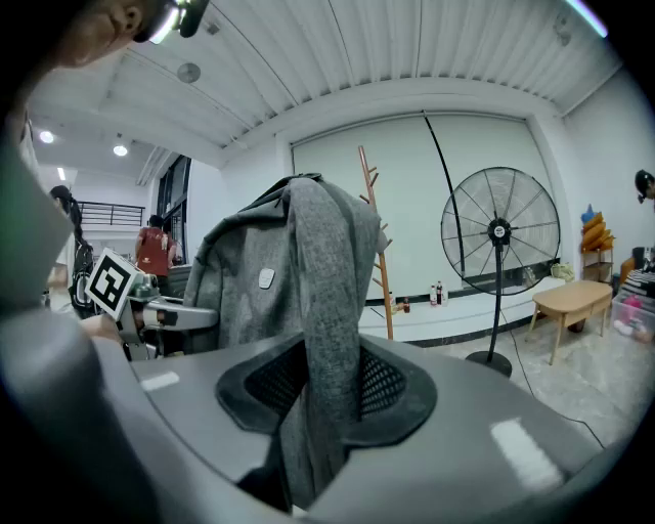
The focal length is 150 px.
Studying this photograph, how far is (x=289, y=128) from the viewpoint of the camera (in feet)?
5.250

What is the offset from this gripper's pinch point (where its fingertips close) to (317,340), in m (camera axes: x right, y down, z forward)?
(0.000, -0.005, -0.021)

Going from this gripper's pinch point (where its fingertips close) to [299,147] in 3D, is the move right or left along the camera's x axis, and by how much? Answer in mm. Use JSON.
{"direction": "left", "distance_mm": 400}

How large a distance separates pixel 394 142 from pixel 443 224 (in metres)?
1.177

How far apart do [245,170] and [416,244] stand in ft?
7.776

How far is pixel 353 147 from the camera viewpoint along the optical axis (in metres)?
1.574

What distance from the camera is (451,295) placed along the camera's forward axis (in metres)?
1.369

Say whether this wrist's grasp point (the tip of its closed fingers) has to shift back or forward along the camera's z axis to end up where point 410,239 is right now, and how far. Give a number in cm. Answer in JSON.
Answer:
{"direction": "forward", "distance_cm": 134.4}

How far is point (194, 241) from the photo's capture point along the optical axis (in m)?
2.290

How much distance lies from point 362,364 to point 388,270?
155.9 cm

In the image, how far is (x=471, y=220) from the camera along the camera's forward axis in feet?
4.044

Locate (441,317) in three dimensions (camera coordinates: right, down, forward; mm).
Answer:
(1061, 554, 1230)

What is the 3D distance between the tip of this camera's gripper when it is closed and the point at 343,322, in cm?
2.8

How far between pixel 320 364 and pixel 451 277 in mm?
1777

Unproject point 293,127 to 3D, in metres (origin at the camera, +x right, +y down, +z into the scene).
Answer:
(-0.466, -1.684, 1.587)

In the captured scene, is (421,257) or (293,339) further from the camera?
(421,257)

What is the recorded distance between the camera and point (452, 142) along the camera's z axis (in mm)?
1214

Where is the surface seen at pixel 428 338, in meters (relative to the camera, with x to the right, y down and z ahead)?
(0.953, 0.763, 1.253)

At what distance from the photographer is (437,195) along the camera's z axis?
1337mm

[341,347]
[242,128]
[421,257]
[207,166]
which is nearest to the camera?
[341,347]

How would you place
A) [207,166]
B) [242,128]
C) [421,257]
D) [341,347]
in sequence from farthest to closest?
[207,166] > [242,128] > [421,257] > [341,347]

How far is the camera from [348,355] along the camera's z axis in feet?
0.278

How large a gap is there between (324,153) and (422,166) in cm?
114.0

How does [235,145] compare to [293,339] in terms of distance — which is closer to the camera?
[293,339]

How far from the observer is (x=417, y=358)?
6.7 cm

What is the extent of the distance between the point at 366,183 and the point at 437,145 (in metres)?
1.322

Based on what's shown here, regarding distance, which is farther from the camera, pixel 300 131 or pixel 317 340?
pixel 300 131
